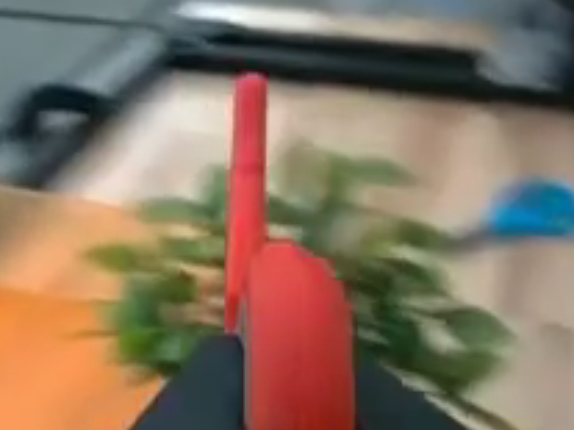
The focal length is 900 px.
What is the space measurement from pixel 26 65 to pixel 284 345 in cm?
310.0

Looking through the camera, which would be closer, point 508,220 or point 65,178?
point 508,220

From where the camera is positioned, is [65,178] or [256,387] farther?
[65,178]

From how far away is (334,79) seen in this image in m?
0.788

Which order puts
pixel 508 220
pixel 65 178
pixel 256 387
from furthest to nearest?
1. pixel 65 178
2. pixel 508 220
3. pixel 256 387

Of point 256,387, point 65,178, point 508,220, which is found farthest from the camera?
point 65,178

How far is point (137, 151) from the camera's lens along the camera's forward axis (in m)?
0.690

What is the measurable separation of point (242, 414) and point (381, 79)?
2.340 ft

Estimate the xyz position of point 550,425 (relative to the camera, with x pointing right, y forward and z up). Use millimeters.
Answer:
(125, 450, -102)

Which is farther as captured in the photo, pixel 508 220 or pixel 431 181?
pixel 431 181

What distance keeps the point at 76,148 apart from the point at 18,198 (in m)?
0.181

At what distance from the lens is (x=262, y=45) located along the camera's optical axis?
0.840 metres

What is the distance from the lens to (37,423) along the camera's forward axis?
0.444 m

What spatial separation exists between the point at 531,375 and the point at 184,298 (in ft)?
0.757

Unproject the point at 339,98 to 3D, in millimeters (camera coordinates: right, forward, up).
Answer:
(42, 769, 98)

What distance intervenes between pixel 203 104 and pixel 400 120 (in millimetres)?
165

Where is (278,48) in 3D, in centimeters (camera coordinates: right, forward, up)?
(-1.0, 83.5, 15.4)

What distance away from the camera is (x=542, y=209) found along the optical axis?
0.611 m

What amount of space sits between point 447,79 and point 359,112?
8.0 centimetres

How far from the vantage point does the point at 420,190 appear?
64.2cm

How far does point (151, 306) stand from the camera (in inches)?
12.59

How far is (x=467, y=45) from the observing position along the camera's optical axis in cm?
82.7

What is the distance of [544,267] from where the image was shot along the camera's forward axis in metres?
0.563
